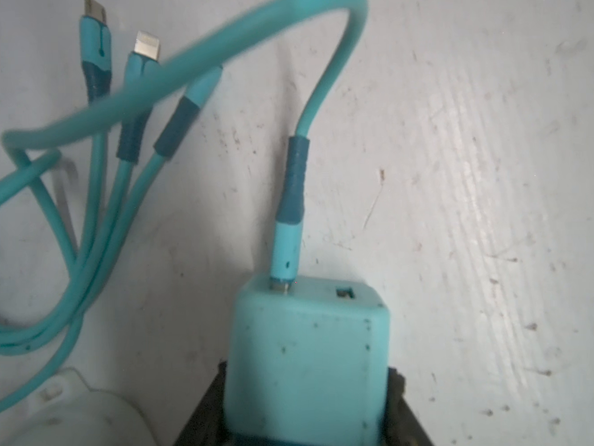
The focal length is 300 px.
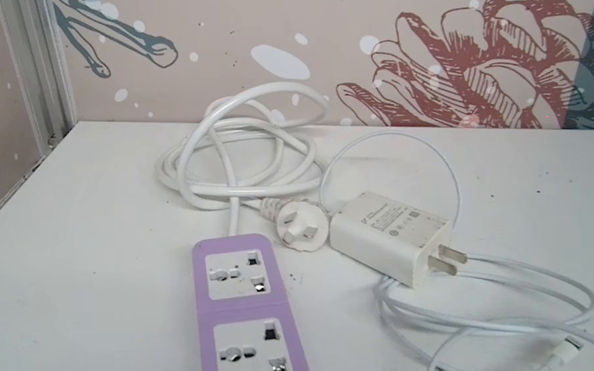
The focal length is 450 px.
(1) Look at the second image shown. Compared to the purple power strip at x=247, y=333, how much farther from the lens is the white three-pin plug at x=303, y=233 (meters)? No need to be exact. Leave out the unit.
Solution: 0.08
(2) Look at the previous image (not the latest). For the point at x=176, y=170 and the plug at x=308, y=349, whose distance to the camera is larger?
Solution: point at x=176, y=170
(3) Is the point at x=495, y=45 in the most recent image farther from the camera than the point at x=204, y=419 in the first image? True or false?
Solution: True.
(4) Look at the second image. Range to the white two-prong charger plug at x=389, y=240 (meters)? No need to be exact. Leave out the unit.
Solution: 0.29
